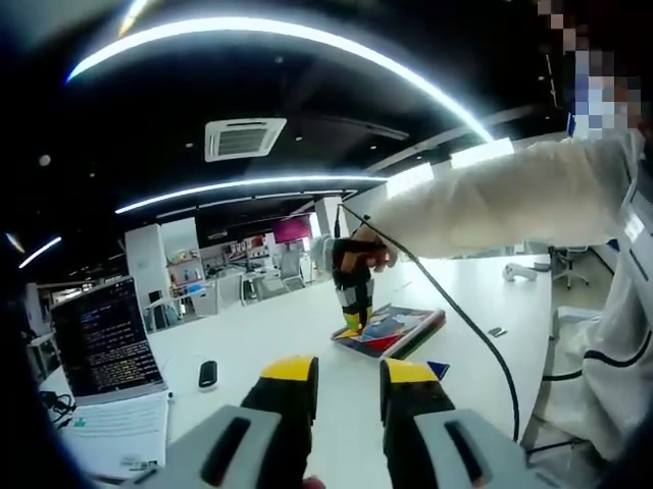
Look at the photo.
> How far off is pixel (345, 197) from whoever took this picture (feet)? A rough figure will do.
Somewhere near 17 feet.
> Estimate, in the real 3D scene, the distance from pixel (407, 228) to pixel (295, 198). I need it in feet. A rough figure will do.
Best guess: 17 feet.
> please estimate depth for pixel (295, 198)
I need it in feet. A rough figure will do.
The depth is 17 feet.
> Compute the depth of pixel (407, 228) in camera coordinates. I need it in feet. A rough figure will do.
1 foot or so.
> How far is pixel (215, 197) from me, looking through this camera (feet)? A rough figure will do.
Close to 13 feet.
